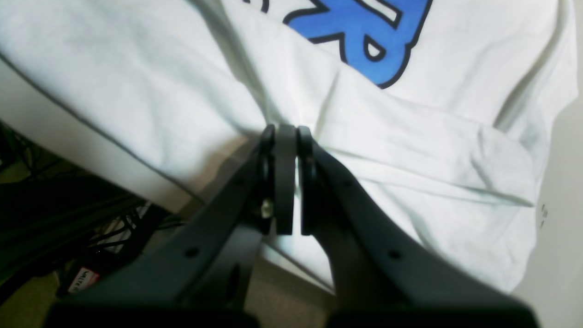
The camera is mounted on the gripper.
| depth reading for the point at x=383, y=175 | 14 cm |
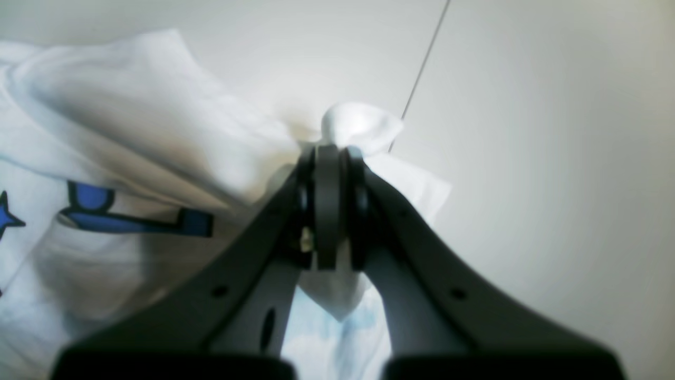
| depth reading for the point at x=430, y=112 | 21 cm |
